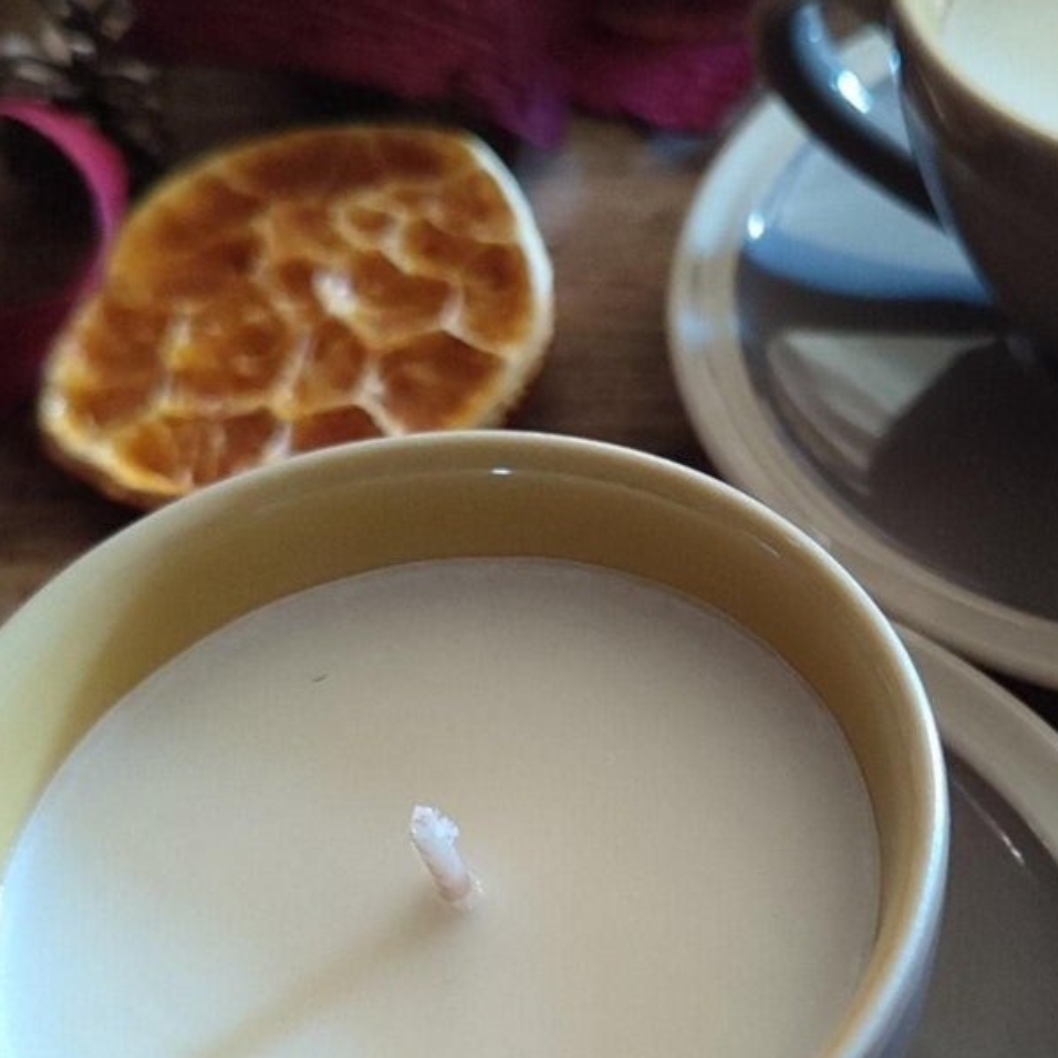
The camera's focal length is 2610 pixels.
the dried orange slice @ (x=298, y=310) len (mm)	69
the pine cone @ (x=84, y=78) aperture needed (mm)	28
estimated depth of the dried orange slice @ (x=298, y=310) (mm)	341
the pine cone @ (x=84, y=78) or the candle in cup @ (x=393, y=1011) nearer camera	candle in cup
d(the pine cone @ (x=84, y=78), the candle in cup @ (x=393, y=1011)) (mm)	177
